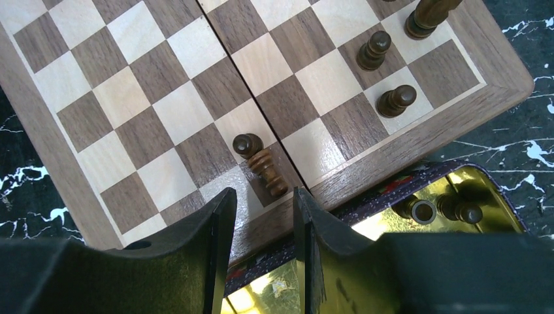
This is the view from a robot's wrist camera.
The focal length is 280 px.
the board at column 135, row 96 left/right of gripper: left
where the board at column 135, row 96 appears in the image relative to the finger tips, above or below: above
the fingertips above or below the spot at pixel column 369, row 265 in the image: above
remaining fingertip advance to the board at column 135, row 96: 0.066 metres
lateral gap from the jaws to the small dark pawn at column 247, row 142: left: 0.008 metres
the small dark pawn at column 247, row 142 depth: 0.150 metres
